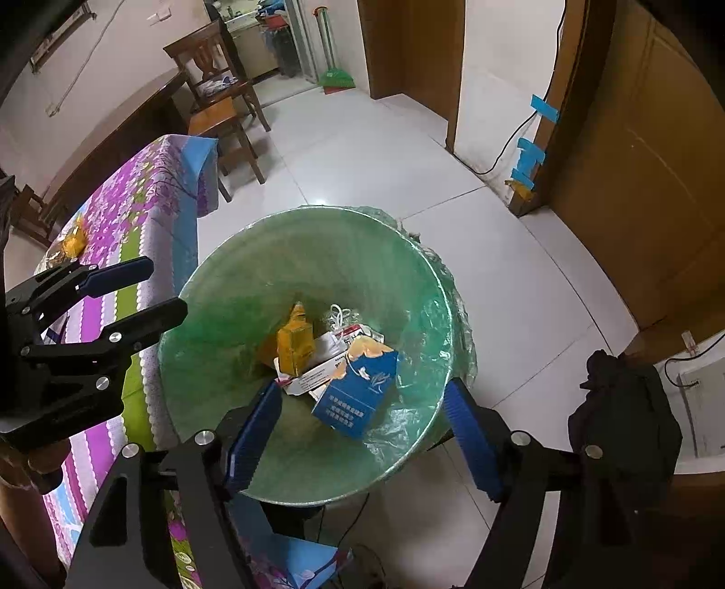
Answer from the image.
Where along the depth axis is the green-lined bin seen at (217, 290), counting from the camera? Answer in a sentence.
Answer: Measured from the camera, the green-lined bin seen at (217, 290) is 25.3 cm away.
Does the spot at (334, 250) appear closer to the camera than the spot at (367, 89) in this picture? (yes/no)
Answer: Yes
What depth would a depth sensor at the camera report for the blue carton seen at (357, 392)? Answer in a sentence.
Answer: Measured from the camera, the blue carton seen at (357, 392) is 27.4 cm away.
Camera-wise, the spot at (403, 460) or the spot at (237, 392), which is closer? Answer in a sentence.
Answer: Comparing the spot at (403, 460) with the spot at (237, 392), the nearer to the camera is the spot at (403, 460).
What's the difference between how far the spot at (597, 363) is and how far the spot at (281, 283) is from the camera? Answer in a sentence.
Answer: The additional distance from the camera to the spot at (597, 363), beyond the spot at (281, 283), is 45.4 cm.
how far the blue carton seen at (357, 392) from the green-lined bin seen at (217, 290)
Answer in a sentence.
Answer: distance from the blue carton seen at (357, 392) to the green-lined bin seen at (217, 290) is roughly 17.6 cm
